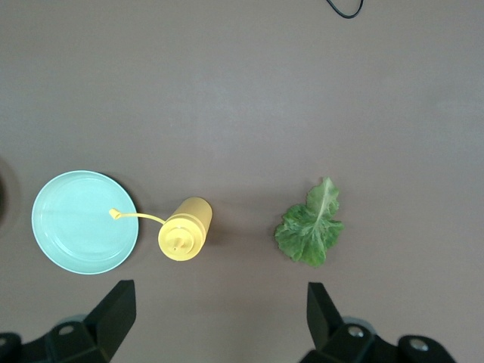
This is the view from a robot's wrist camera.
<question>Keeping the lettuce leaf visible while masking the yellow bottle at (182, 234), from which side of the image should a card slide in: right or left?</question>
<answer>Left.</answer>
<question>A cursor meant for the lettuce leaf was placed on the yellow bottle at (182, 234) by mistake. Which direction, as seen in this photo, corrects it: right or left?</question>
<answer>Right.</answer>
